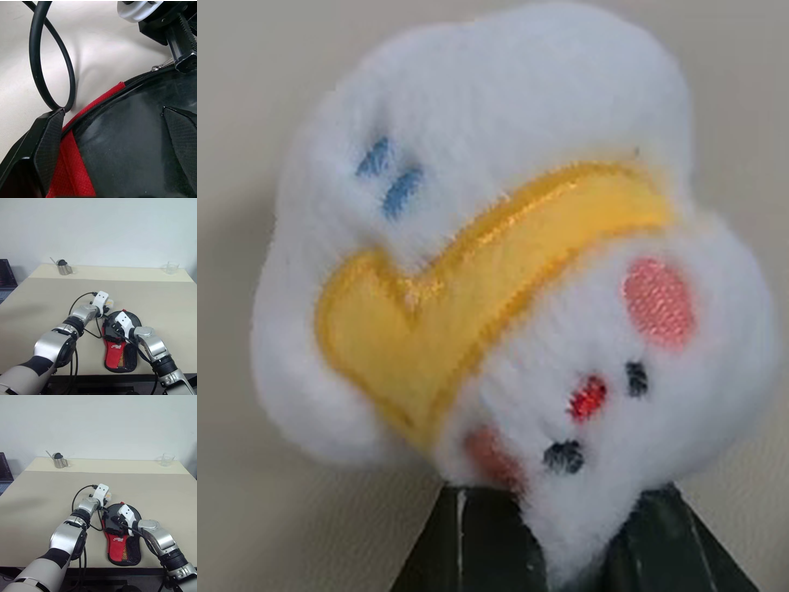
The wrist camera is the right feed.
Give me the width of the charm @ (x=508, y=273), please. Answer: 5.4 cm
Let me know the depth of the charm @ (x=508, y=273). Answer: 7.4 cm
